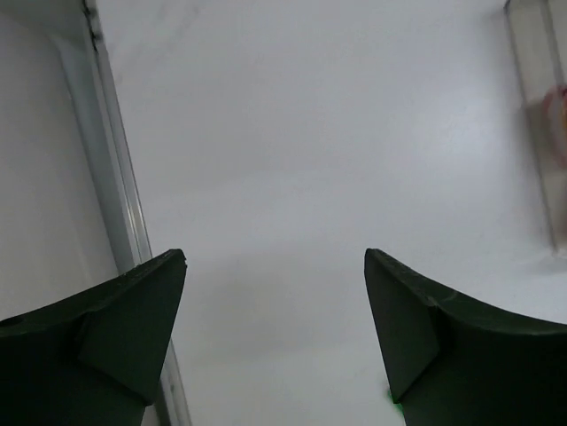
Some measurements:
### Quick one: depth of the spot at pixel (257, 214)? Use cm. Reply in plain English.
From the viewpoint of this photo, the spot at pixel (257, 214) is 36.0 centimetres away.

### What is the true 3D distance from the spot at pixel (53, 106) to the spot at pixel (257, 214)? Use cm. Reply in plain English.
Measured point to point, the spot at pixel (53, 106) and the spot at pixel (257, 214) are 30.4 centimetres apart.

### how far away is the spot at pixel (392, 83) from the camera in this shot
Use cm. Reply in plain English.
The depth of the spot at pixel (392, 83) is 32.0 centimetres.

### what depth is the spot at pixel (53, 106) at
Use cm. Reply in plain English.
The spot at pixel (53, 106) is at a depth of 43.1 centimetres.

